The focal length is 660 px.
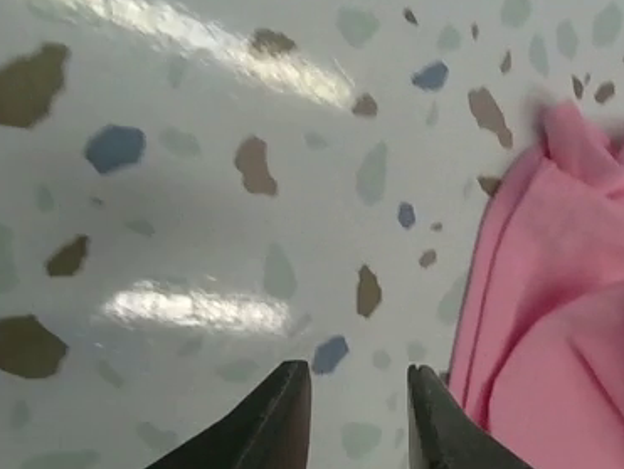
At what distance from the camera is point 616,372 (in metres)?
0.287

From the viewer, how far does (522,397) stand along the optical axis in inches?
11.04

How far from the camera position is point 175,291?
0.198 m

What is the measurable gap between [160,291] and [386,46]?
105mm

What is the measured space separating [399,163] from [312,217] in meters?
0.038

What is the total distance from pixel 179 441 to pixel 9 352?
58 mm

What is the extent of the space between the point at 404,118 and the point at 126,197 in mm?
95

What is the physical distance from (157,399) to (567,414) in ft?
0.675

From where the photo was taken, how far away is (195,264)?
0.199 m

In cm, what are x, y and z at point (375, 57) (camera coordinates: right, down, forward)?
(2.1, -5.7, 21.5)

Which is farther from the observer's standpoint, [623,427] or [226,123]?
[623,427]

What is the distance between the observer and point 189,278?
0.653 ft

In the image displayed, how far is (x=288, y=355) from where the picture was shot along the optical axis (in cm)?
22.2

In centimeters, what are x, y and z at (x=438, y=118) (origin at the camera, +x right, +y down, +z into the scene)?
(4.5, -4.1, 23.2)

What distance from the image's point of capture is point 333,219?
220 millimetres

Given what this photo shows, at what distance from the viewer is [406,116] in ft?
0.739

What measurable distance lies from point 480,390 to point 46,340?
170 millimetres

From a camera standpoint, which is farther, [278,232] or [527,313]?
[527,313]

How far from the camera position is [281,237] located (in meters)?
0.211

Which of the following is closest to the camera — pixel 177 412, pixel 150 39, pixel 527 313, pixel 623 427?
pixel 150 39

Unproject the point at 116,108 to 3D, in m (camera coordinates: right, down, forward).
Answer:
(-0.050, -0.033, 0.180)

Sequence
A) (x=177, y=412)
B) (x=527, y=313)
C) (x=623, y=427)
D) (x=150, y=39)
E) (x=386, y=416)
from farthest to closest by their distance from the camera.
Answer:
(x=623, y=427)
(x=527, y=313)
(x=386, y=416)
(x=177, y=412)
(x=150, y=39)

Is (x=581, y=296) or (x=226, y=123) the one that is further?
(x=581, y=296)
